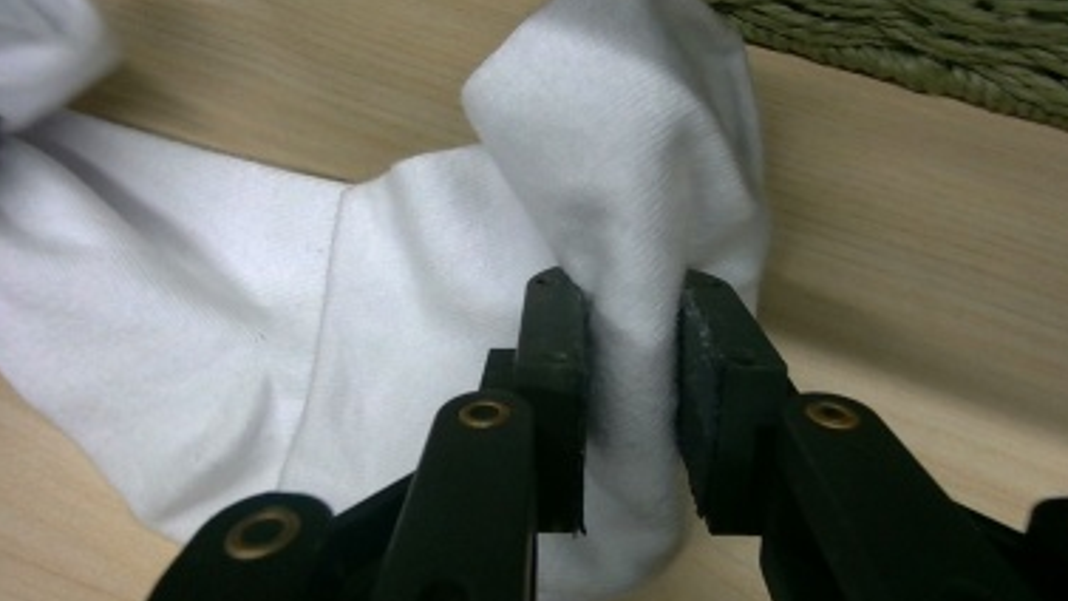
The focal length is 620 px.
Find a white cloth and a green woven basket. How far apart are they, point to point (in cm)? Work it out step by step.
White cloth: pixel (239, 316), depth ≈ 12.4 cm
Green woven basket: pixel (1021, 26), depth ≈ 10.4 cm
Difference in the image plane ≈ 15.3 cm
Depth difference = 12.4 − 10.4 = 2.0 cm
Distance = √(difference in the image plane² + depth difference²) = √(15.3² + 2.0²) = 15.4 cm
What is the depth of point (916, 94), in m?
0.133
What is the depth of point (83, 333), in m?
0.132
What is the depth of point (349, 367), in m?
0.114
